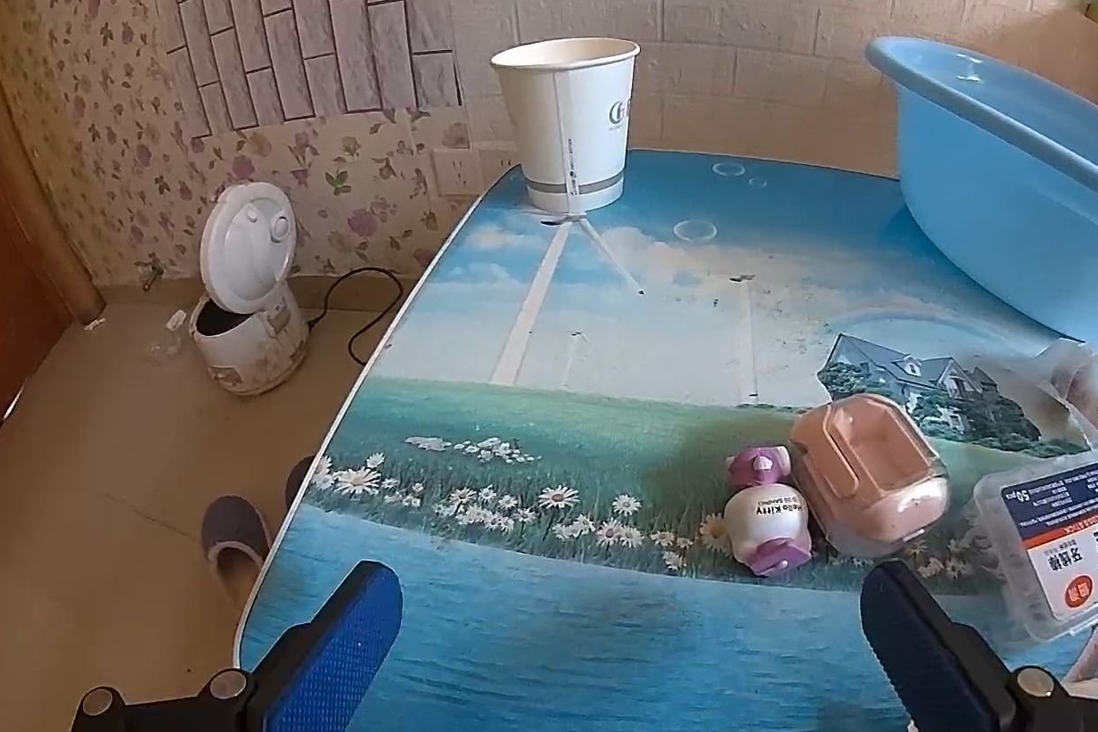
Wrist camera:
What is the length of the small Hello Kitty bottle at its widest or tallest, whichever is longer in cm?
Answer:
3.4
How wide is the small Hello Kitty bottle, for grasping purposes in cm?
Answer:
2.2
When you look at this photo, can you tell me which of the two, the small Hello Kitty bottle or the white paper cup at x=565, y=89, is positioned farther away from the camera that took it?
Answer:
white paper cup
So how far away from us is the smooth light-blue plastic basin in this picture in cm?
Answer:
16.5
